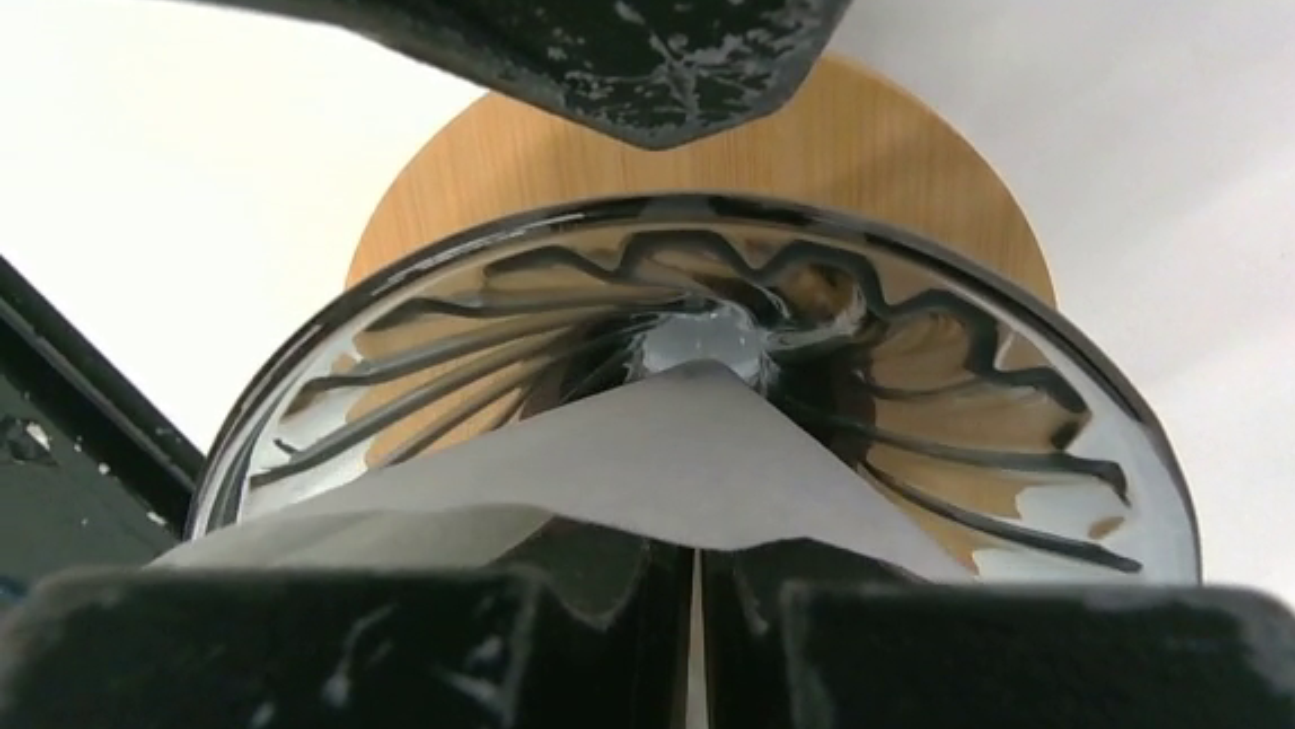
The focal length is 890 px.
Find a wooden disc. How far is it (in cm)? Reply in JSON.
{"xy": [853, 147], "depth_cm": 12.8}
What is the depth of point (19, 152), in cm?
23.8
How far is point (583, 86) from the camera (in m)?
0.059
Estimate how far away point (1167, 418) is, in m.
0.271
